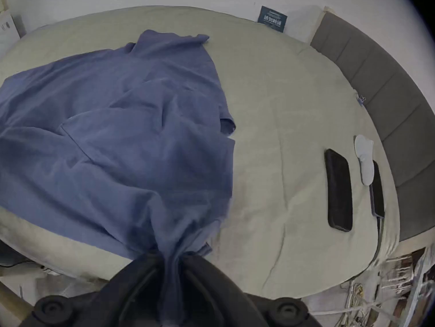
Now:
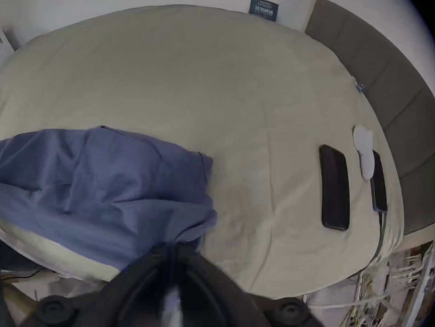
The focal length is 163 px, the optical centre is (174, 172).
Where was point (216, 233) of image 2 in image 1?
[232, 227]
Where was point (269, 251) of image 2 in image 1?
[281, 247]
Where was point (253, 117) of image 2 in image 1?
[265, 117]
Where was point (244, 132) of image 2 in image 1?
[257, 130]
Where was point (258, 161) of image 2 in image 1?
[271, 159]
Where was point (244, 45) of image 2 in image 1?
[254, 51]
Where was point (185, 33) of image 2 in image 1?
[198, 35]
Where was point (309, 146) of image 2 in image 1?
[316, 149]
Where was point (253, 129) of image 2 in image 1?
[266, 128]
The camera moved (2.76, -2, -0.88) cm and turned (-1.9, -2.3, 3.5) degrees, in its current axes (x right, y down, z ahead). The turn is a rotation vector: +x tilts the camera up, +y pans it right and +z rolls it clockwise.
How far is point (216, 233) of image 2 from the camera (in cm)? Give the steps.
Same point in image 1: (232, 227)
Lens distortion: too large to triangulate
Depth by eye ≈ 18.4 cm
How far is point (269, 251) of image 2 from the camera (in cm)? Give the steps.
Same point in image 1: (281, 247)
Lens distortion: too large to triangulate
Depth by eye ≈ 17.2 cm
